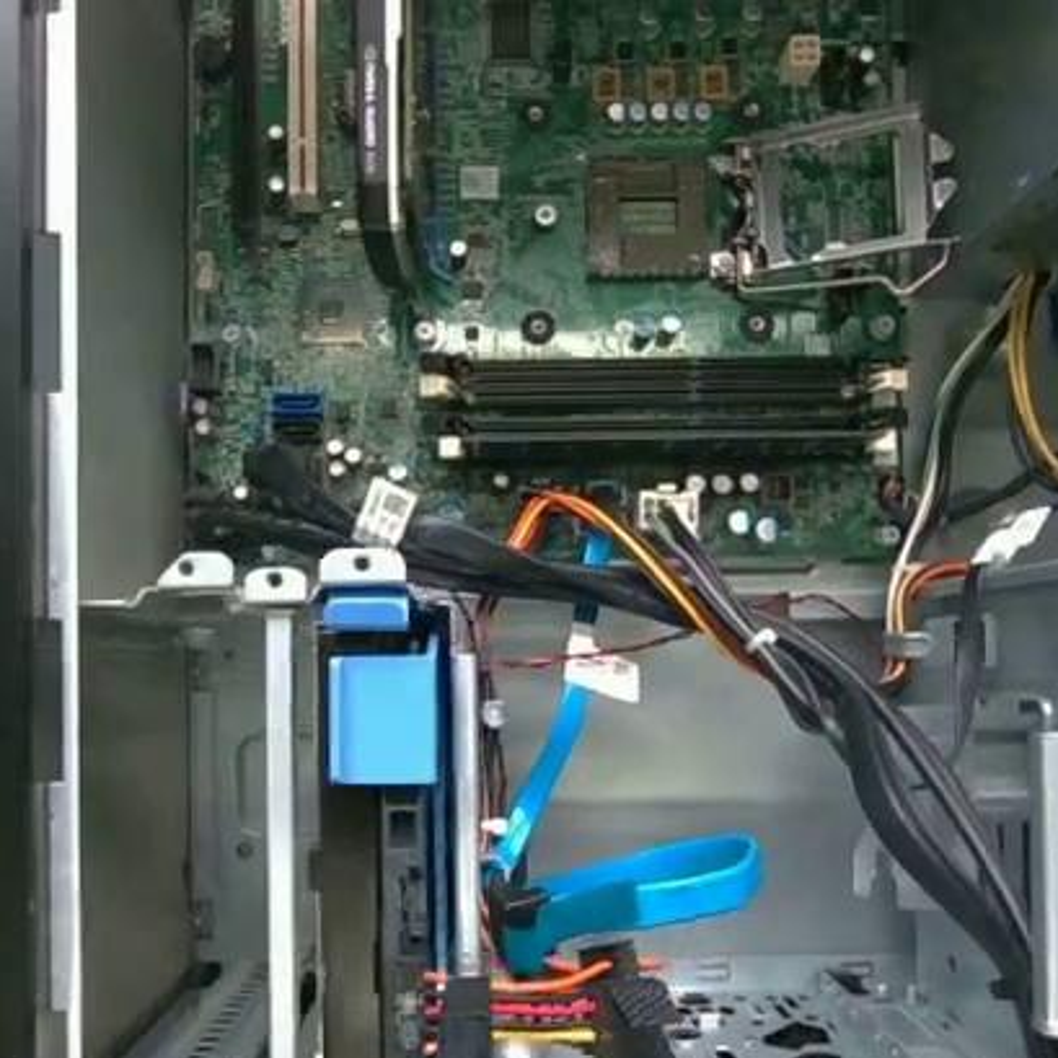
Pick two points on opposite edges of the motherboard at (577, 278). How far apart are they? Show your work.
Physical size ≈ 24.0 cm
Edge pixels: (191, 273), (908, 284)
Size in pixels = √((908 − 191)² + (284 − 273)²) = 717 px
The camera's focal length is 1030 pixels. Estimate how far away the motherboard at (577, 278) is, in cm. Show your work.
Depth = focal length × physical size / size in pixels = 1030 × 24.0 / 717 = 34.5 cm
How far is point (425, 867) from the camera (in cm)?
21.5
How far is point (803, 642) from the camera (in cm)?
29.4
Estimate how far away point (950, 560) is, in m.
0.354
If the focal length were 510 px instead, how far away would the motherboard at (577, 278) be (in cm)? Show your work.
Depth = focal length × physical size / size in pixels = 510 × 24.0 / 717 = 17.1 cm
